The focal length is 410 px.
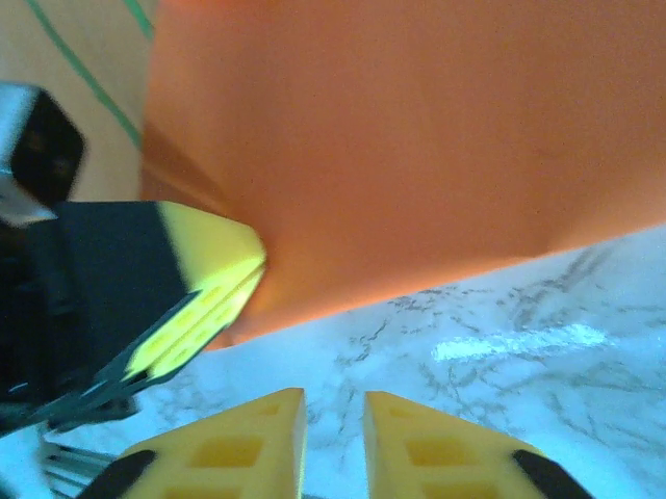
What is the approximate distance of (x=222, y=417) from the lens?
0.251ft

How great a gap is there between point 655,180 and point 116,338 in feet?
0.48

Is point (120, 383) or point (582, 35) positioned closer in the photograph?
point (582, 35)

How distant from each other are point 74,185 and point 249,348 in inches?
4.41

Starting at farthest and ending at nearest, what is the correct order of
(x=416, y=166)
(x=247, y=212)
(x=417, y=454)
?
1. (x=247, y=212)
2. (x=416, y=166)
3. (x=417, y=454)

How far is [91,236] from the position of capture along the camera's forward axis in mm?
128

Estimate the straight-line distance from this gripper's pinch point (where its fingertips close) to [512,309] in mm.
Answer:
63

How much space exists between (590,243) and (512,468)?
6.7cm

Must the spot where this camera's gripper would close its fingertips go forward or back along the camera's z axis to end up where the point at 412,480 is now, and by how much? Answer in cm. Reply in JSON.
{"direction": "back", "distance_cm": 3.5}

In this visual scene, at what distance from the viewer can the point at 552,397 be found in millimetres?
121

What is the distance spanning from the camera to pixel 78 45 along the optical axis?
0.726 ft

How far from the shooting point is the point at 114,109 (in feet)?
0.72

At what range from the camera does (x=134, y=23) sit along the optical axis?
188mm

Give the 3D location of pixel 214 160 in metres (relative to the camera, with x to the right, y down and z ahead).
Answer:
(-0.051, -0.040, 0.177)

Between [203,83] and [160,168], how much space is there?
5.2 centimetres

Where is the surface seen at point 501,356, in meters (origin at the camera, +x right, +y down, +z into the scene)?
(0.053, 0.032, 0.127)

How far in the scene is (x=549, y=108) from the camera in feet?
0.33

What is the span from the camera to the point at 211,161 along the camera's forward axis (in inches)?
7.04

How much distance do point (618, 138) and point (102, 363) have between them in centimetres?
14.6

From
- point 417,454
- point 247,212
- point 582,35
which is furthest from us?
point 247,212

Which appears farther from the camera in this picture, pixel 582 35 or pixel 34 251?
pixel 34 251

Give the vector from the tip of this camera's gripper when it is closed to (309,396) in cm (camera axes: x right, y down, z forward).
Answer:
(-1.1, 3.0, 9.5)

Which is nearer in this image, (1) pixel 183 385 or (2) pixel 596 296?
(2) pixel 596 296

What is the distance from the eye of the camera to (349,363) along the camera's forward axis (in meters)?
0.17

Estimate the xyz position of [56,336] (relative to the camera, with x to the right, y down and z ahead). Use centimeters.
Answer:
(-8.4, 2.6, 12.4)

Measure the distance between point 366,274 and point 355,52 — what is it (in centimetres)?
7.3

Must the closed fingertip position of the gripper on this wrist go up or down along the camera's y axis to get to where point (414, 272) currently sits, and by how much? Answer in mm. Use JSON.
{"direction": "up", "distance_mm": 30}
